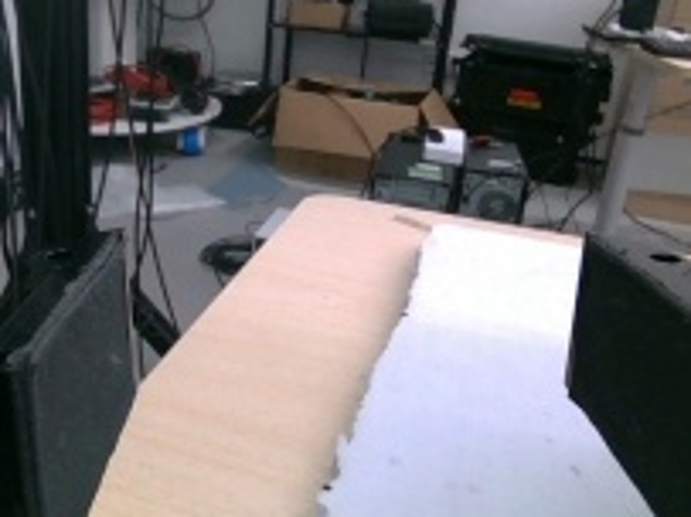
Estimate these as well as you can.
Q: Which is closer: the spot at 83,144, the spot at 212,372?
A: the spot at 212,372
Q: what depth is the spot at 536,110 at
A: approx. 2780 mm
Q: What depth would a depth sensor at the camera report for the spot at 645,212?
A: approx. 2312 mm
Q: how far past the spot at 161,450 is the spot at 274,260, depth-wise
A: approx. 166 mm
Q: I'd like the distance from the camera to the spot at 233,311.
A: approx. 362 mm
